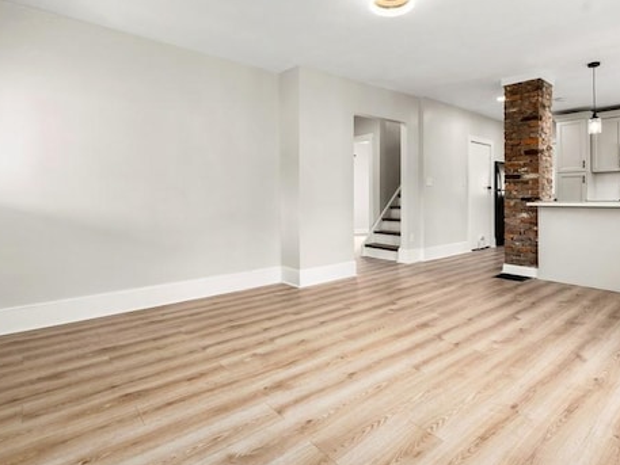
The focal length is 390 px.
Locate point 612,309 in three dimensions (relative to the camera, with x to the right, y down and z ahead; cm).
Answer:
(275, 70, 332)

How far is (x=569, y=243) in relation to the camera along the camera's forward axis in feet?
14.2

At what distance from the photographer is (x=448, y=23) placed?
324cm

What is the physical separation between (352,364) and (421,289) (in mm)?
2068

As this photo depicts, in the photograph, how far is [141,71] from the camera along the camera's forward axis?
379cm

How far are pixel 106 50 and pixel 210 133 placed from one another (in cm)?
113

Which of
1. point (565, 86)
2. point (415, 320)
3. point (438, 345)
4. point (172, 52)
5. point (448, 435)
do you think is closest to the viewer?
point (448, 435)

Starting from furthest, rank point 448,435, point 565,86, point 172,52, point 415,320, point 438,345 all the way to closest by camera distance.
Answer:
point 565,86
point 172,52
point 415,320
point 438,345
point 448,435

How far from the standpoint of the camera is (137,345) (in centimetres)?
298

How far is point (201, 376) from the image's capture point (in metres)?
2.43

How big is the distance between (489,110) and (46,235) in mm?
6555

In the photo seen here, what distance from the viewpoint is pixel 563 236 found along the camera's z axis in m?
4.37

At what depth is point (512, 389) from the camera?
205cm

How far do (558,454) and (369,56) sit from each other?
382 centimetres

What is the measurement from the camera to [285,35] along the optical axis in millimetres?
3625

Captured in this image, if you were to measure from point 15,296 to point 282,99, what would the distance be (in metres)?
3.17

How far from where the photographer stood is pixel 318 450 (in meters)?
1.67

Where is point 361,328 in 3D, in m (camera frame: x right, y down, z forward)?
(0.42, 0.76, 3.12)

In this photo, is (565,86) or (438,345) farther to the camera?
(565,86)

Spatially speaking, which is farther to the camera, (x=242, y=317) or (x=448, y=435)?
(x=242, y=317)

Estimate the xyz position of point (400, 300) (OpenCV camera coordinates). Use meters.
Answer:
(0.92, 0.68, 3.89)

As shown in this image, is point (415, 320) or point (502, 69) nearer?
point (415, 320)

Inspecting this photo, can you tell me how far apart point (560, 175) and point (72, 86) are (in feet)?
24.6
